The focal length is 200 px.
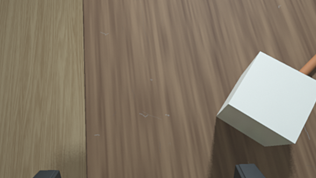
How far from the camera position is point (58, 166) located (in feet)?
3.308

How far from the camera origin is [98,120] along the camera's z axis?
18.7cm

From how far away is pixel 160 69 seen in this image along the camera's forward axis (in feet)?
0.648

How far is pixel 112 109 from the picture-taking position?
0.190 m

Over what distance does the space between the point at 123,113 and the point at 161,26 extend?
0.324ft

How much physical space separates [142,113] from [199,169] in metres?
0.069

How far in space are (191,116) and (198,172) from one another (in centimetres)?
4.7

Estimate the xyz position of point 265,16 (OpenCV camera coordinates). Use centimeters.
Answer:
(11.2, -7.5, 20.5)

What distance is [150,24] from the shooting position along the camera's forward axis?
0.705ft

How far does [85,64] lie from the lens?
207 mm

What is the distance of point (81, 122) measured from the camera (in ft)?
3.501

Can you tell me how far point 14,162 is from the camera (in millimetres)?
1035

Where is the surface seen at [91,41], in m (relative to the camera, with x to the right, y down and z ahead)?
(-0.069, -0.050, 0.215)

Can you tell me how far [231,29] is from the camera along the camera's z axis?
20.4 centimetres

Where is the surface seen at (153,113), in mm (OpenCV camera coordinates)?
(-4, 23, 184)
